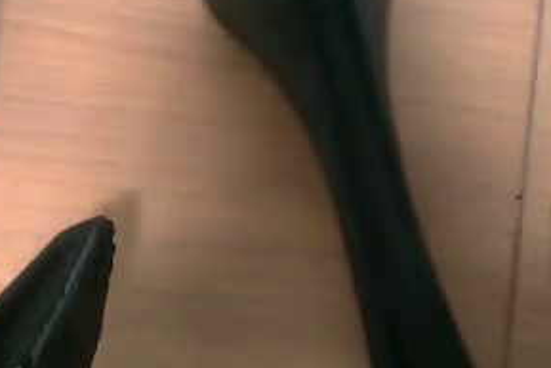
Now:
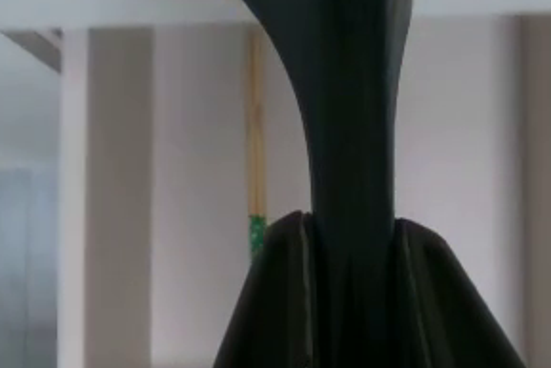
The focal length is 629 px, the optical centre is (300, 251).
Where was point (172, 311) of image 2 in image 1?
out of view
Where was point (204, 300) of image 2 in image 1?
out of view
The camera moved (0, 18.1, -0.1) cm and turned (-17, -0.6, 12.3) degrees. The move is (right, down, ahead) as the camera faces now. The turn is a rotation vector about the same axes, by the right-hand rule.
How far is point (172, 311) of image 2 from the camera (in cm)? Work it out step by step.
In image 1: out of view, so can't triangulate
Estimated depth ≈ 55.2 cm
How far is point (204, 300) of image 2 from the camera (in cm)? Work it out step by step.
In image 1: out of view, so can't triangulate
Estimated depth ≈ 55.2 cm
